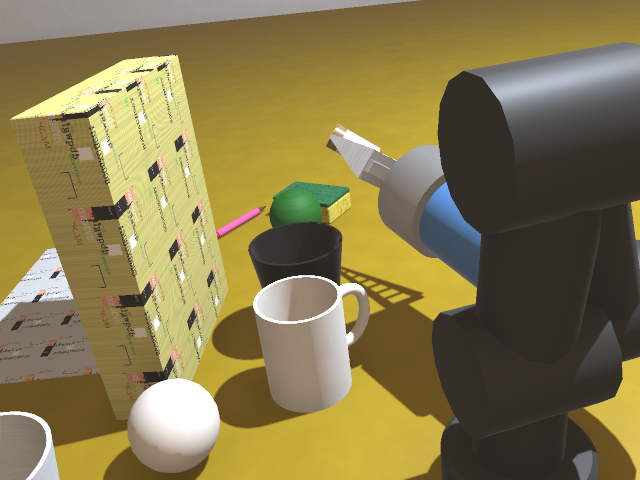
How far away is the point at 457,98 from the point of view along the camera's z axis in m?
0.273

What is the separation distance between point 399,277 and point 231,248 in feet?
0.765

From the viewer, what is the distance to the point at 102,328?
1.519 ft

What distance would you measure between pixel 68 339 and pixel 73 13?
338.4cm

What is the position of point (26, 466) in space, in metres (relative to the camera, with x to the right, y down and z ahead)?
(-0.199, 0.154, 0.408)

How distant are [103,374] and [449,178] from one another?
33.2 centimetres

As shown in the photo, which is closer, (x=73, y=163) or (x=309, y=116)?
(x=73, y=163)

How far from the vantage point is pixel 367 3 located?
3.139 metres

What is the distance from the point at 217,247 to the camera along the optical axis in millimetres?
648

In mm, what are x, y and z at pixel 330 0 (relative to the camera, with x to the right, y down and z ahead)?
(55, -1263, 3168)

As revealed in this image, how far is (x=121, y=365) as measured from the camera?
0.479 meters

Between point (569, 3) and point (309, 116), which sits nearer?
point (309, 116)

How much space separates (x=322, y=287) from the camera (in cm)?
50.7

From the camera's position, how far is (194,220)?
579 millimetres

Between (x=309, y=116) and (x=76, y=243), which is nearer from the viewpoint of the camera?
(x=76, y=243)

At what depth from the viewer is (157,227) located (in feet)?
1.597

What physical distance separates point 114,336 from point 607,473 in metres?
0.367
